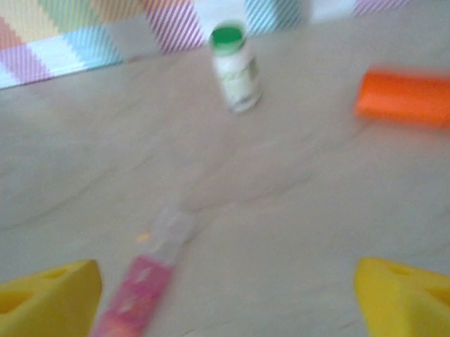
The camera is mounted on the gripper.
Question: Left or right: which way must the jaws travel to line up with the tube at <137, 295>?
[A] left
[B] right
Answer: A

Question: I need the approach-axis distance from the fingertips to the tube at <137, 295>.
[A] 114 mm
[B] 191 mm
Answer: A

